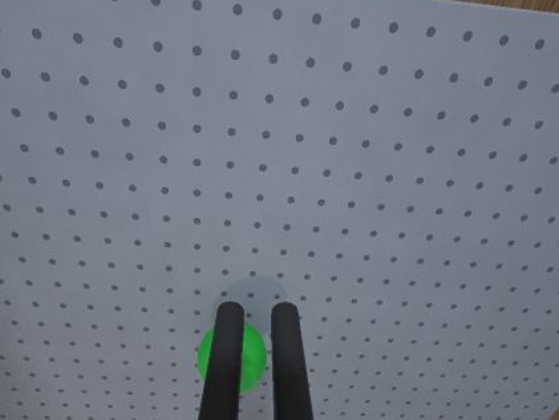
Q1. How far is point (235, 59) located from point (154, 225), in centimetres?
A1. ~15.0cm

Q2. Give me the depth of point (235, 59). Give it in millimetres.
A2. That's 222mm.

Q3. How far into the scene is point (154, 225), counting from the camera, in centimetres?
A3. I'd estimate 27.2cm.

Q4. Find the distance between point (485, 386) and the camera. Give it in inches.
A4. Approximately 15.6in.

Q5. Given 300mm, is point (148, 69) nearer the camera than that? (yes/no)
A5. Yes

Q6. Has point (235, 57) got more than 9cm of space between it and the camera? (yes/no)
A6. Yes

